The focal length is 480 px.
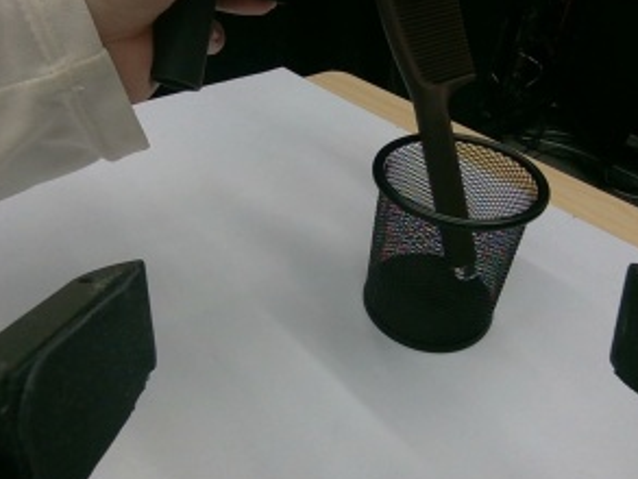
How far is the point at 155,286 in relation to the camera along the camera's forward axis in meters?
0.309

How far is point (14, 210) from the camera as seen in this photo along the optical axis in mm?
366

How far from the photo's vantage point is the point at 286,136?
0.471 meters

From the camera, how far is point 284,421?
238 millimetres

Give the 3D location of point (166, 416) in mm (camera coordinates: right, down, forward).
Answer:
(-76, 89, 239)

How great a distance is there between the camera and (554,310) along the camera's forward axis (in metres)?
0.301

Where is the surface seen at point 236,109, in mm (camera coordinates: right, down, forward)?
(-88, -138, 511)

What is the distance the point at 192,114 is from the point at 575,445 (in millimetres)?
440

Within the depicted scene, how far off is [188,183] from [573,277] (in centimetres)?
30.7

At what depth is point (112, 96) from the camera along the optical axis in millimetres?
194

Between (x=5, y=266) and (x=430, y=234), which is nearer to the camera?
(x=430, y=234)

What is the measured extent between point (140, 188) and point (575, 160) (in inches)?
67.28

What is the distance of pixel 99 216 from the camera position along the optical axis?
36.3 cm

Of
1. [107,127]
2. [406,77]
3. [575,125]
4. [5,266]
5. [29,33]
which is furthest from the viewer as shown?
[575,125]

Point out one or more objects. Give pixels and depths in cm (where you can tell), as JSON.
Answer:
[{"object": "long dark brown plastic comb", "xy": [436, 86], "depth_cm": 25.3}, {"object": "black wire-mesh cup", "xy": [451, 249]}]

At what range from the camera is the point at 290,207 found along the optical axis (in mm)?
379

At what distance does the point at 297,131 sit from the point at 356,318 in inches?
9.72

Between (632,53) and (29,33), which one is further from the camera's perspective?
(632,53)
